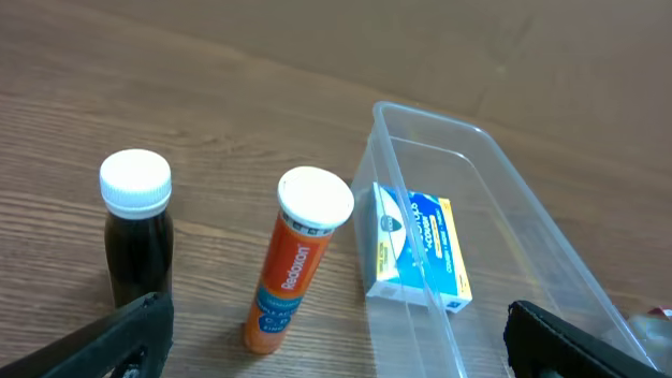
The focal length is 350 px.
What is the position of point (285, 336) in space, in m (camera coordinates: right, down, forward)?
(-0.035, 0.102, 0.240)

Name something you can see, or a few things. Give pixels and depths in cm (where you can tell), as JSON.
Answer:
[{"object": "white cap", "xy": [316, 195], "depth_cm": 15.0}, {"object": "packet", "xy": [423, 248]}, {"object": "container", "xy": [530, 212], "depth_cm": 28.0}]

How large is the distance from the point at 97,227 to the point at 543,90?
71.1 centimetres

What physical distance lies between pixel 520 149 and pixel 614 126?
257mm

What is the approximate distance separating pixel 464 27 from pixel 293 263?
0.55 m

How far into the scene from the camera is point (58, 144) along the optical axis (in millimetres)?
302

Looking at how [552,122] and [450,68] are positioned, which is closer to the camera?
[450,68]

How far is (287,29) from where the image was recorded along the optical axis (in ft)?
1.80

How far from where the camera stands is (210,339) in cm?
22.3

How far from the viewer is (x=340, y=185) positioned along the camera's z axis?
16.0 centimetres

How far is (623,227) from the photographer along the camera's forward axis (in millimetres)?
521

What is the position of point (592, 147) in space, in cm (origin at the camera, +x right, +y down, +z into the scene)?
(54.1, -8.7, 72.6)

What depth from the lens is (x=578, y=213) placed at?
1.674ft

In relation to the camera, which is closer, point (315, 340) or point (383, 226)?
point (315, 340)

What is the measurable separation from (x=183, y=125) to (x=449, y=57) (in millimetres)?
447

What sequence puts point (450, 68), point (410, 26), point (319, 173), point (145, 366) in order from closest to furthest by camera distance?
point (145, 366), point (319, 173), point (410, 26), point (450, 68)

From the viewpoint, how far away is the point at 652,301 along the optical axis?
0.40m

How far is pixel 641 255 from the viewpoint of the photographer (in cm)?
47.8
